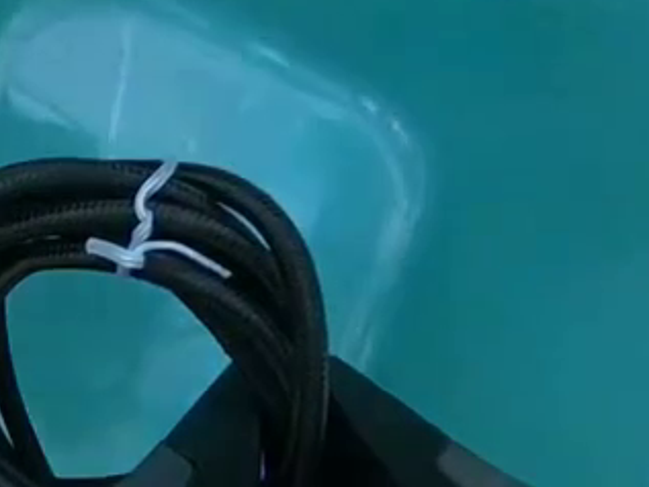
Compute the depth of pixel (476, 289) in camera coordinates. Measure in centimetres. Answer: Around 15.3 centimetres.
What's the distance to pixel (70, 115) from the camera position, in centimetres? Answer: About 13.8 centimetres from the camera.
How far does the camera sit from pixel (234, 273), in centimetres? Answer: The camera is 9.5 centimetres from pixel (234, 273).
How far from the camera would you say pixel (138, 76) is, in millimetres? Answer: I'd estimate 143 millimetres.
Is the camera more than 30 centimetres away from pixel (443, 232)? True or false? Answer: false
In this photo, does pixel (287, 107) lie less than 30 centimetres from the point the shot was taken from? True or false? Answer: true
